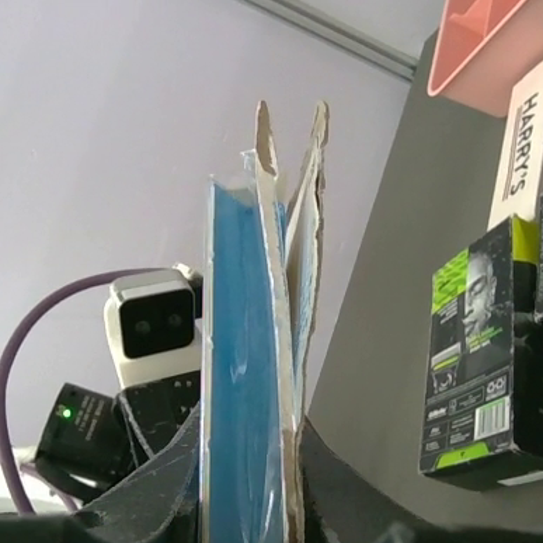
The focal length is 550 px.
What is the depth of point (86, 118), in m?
0.844
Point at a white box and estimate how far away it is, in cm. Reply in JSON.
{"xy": [539, 155], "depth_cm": 42.9}
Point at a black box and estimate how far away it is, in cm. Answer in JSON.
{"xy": [501, 425], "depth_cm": 33.7}
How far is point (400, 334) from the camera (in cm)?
63.0
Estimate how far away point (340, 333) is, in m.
0.820
